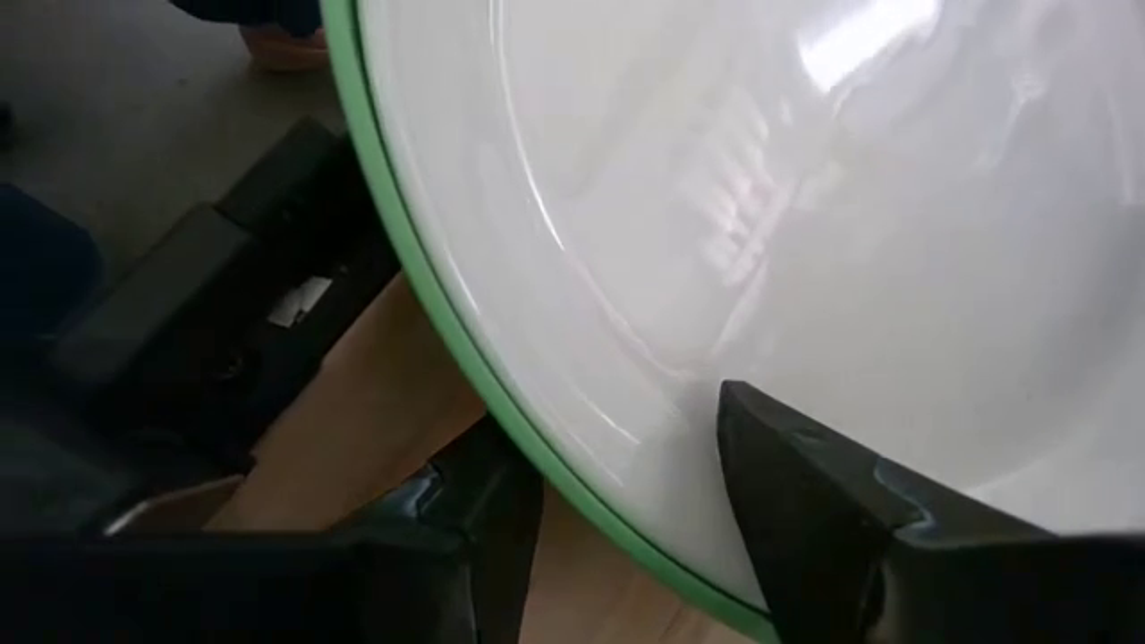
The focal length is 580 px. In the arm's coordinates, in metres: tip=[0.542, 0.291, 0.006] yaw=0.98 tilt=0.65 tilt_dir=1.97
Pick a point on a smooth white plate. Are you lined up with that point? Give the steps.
Smooth white plate: pixel (797, 195)
Where the gripper would land if lowered vertically: (627, 420)
Offset right in the image ≈ 0.038 m
Offset up in the image ≈ 0.048 m
Image right, in the arm's axes = (cos(yaw), sin(yaw)) = (cos(0.98), sin(0.98)) = (0.557, 0.830)
Image up, in the arm's axes = (-sin(yaw), cos(yaw)) = (-0.830, 0.557)
Move = offset right × image right + offset up × image up = 0.038 × (0.557, 0.830) + 0.048 × (-0.830, 0.557) = (-0.019, 0.058) m
Goal = tip + move = (0.542, 0.291) + (-0.019, 0.058) = (0.523, 0.349) m
Length of the move = √((-0.019)² + 0.058²) = 0.061 m
Lined up (within 0.02 m)? 0.061 ≥ 0.02, so no
